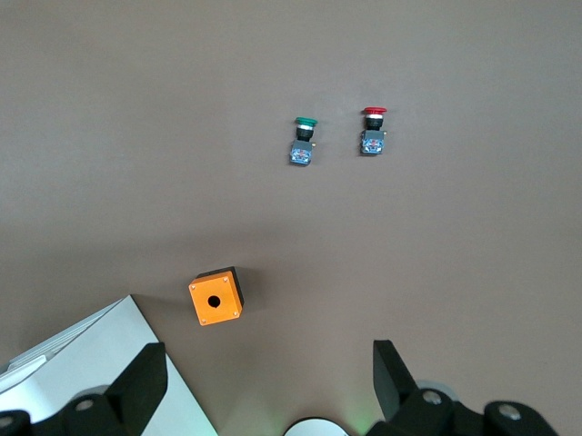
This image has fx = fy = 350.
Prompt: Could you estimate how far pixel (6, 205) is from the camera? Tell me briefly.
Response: Somewhere near 65.4 cm.

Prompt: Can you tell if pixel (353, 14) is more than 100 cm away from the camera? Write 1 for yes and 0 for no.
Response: 0

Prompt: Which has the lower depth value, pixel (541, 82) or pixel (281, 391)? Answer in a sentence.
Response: Pixel (541, 82) is closest.

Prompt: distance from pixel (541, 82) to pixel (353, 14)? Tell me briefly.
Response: Somewhere around 34.8 cm.

